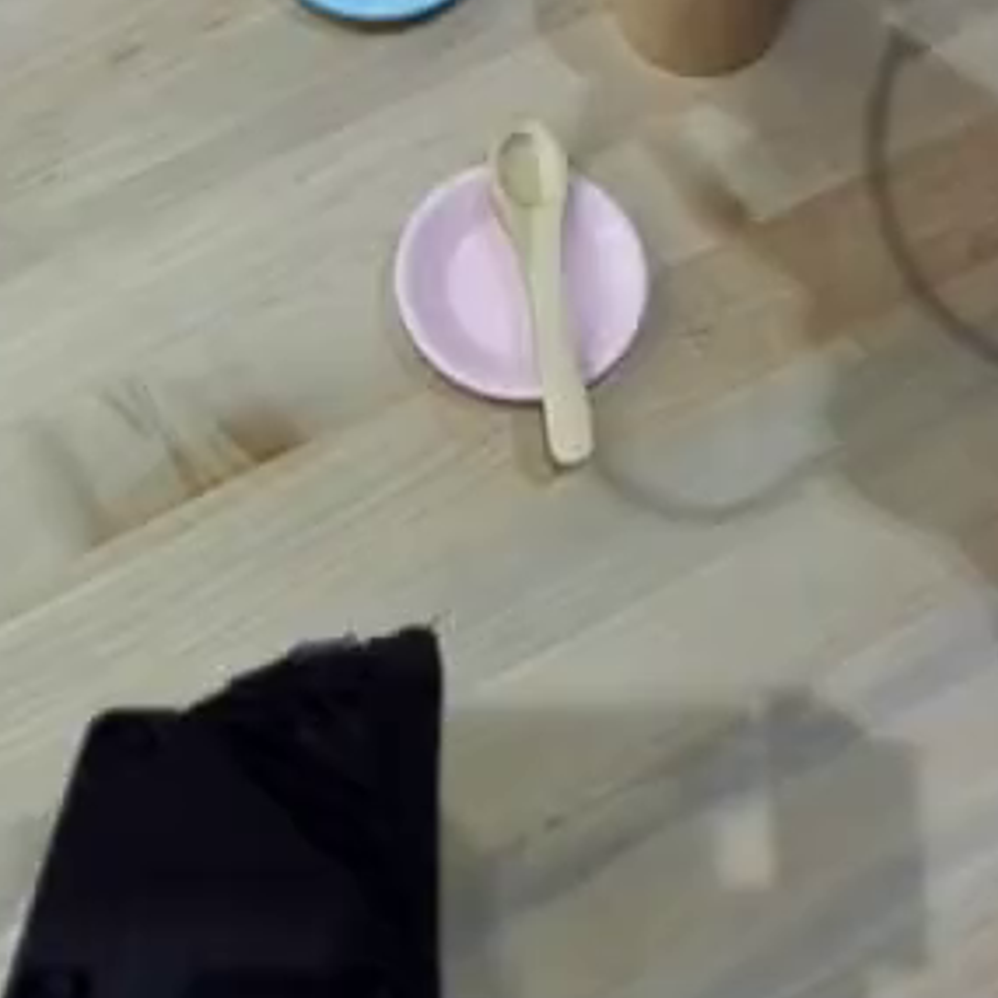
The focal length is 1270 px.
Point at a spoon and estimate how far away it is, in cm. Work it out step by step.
Pixel: (530, 166)
Edges: (526, 124), (555, 459)
Apparent size = √((555 − 526)² + (459 − 124)²) = 336 px
Actual size ≈ 10.9 cm
Depth = focal length × actual size ÷ apparent size = 1270 × 10.9 ÷ 336 = 41.2 cm
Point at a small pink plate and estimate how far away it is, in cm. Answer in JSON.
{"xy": [460, 285], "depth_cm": 40.7}
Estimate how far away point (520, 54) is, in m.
0.43
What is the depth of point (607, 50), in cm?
42.8
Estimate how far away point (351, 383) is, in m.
0.41
